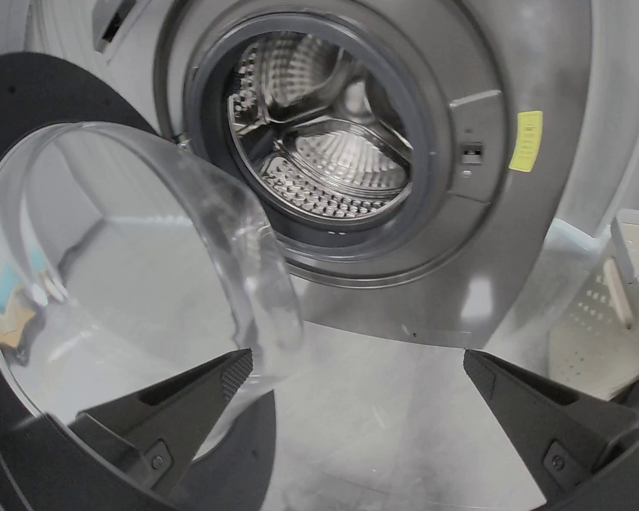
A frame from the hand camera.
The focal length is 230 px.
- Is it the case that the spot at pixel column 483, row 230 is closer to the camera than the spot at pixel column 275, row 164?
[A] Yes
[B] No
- A
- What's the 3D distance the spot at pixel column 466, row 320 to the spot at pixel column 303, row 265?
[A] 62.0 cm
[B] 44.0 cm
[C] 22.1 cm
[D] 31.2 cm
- D
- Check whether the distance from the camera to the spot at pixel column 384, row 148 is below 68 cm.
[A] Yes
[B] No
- A
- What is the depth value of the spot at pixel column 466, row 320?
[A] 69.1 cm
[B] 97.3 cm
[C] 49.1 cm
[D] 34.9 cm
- D
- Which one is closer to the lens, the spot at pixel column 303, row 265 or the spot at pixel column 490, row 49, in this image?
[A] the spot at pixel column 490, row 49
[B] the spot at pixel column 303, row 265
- A
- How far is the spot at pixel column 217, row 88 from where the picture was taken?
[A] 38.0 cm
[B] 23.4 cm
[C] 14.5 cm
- B
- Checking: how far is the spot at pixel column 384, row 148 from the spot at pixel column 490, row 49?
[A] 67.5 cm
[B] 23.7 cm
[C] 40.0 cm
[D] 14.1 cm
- C
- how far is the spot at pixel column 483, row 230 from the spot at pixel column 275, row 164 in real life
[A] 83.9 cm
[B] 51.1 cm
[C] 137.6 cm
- B
